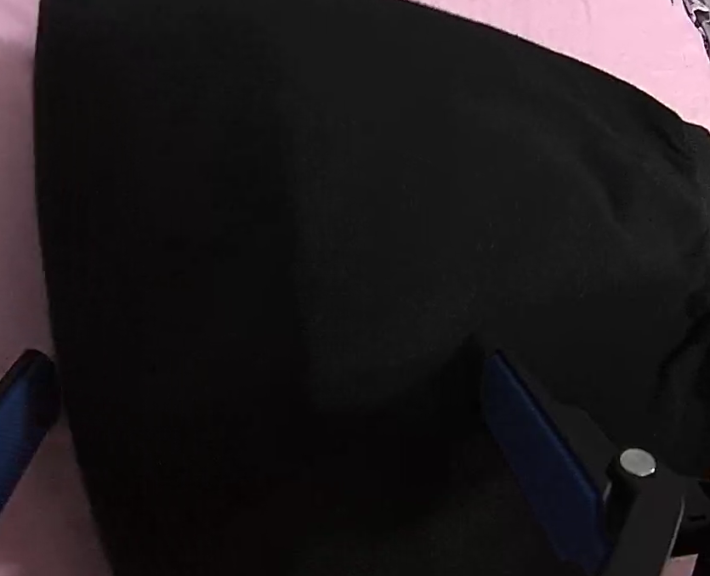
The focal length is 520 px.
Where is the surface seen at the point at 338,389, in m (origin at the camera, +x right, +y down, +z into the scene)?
(-0.003, 0.023, 0.118)

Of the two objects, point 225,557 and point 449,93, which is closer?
point 225,557

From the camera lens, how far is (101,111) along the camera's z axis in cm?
9.5

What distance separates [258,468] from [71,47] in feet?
0.34

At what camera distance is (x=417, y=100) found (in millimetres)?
138

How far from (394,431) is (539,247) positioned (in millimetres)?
70

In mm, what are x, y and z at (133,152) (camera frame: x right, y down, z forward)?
(-45, -27, 98)

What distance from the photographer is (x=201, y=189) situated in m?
0.10

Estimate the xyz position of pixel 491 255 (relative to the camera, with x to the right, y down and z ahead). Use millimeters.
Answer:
(38, -8, 142)

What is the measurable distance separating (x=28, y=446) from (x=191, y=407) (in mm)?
36

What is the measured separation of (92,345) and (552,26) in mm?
259

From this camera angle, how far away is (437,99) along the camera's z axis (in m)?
0.14

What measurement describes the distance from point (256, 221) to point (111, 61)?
4.7 cm

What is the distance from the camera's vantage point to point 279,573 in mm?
108

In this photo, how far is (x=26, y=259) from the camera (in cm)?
10.7

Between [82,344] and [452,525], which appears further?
[452,525]

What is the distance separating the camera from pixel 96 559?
10.5cm

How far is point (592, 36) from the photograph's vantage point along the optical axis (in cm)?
26.1

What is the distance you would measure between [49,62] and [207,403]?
8.3 centimetres

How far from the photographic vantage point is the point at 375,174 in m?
0.13
